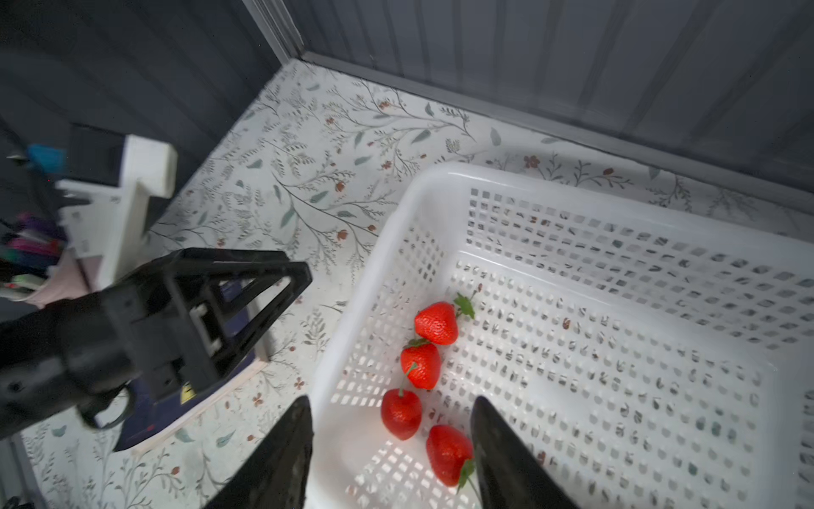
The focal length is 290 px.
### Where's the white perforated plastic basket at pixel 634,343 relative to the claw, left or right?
right

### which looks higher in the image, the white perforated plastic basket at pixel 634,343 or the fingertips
the white perforated plastic basket at pixel 634,343

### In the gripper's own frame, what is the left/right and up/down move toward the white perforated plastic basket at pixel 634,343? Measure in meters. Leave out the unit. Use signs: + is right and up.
[0.215, -0.098]

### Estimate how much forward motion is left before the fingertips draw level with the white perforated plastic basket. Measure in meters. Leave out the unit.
0.134

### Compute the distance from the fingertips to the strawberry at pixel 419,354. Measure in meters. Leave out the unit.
0.181

